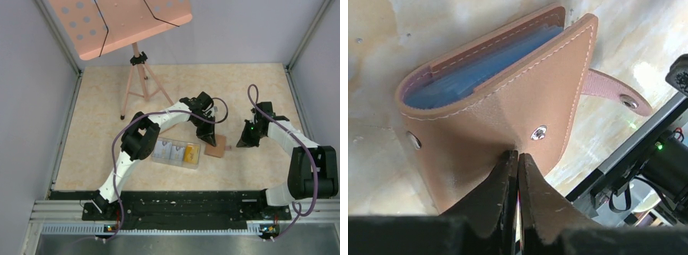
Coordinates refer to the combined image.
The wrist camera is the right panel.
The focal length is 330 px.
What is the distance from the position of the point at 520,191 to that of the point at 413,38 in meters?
0.06

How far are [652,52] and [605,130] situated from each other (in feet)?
0.24

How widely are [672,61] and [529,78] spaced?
209 mm

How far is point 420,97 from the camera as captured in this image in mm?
98

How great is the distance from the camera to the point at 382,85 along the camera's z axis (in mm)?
97

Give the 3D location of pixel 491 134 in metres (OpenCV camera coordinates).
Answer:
(-0.009, 0.003, 0.119)

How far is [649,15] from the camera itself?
0.615ft

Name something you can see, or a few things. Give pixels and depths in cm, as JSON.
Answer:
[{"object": "brown card holder", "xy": [491, 118], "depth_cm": 11.2}]

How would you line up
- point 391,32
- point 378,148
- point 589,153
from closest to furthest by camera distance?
point 391,32 → point 378,148 → point 589,153

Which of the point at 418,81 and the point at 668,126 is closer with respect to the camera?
the point at 418,81

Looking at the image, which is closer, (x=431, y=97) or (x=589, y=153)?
(x=431, y=97)

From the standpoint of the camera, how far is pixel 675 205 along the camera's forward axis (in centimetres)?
37.6

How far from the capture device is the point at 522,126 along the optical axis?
13.3cm

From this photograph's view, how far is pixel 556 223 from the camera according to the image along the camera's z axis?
74 mm

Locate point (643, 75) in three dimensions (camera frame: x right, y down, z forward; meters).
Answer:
(0.095, -0.039, 0.250)

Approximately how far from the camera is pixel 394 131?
0.372 feet

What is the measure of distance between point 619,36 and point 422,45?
4.73 inches

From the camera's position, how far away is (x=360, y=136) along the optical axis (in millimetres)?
105
